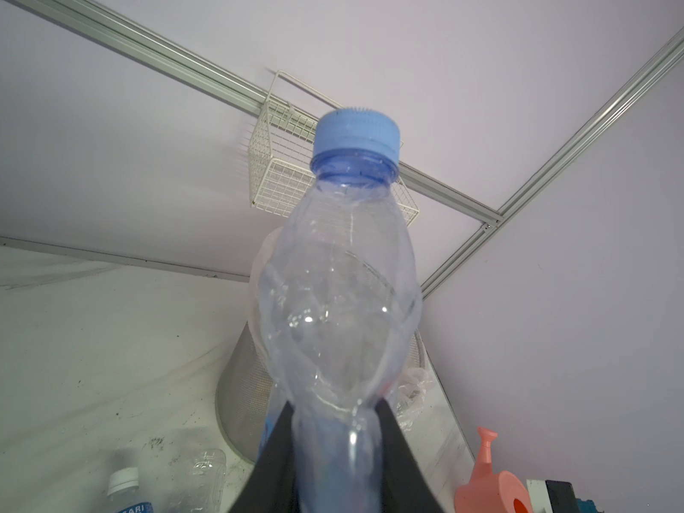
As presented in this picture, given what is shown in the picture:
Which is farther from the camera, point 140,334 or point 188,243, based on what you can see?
point 188,243

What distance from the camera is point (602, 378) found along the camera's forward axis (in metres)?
0.612

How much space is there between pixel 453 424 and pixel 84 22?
1004 mm

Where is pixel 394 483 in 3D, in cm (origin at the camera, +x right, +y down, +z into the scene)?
(1.1, 4.6, 6.3)

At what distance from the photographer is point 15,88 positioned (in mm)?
371

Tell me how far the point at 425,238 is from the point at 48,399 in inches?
31.77

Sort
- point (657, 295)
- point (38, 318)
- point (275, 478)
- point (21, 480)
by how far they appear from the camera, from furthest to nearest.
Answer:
point (657, 295)
point (38, 318)
point (21, 480)
point (275, 478)

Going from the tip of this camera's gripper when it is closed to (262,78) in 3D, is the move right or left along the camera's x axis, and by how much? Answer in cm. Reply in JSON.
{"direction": "left", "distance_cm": 12.0}

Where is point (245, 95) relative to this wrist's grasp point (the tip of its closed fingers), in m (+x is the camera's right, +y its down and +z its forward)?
(-0.146, -0.278, 0.338)

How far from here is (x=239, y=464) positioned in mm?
466

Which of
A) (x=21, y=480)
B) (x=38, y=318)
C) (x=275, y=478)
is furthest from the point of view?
(x=38, y=318)

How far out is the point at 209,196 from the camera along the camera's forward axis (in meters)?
0.555

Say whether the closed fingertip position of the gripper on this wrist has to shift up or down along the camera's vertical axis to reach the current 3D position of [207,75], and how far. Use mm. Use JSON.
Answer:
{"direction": "up", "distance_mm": 289}

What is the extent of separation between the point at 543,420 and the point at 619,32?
2.512ft

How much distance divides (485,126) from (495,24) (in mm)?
177

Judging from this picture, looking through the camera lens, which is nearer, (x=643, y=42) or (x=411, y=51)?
(x=411, y=51)

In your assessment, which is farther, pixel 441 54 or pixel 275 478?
pixel 441 54

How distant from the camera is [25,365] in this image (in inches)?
15.87

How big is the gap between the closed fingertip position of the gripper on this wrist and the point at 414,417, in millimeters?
286

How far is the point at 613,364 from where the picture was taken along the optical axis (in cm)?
60.2

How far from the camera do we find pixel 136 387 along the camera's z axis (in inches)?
17.95

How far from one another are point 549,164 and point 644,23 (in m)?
0.273

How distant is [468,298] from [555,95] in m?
0.519

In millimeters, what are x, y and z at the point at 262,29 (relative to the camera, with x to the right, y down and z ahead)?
(-110, -294, 394)

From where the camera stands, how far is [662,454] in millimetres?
533

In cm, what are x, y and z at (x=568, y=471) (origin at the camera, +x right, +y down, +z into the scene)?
(48.8, 43.3, 63.5)

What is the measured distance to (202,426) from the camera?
1.547 ft
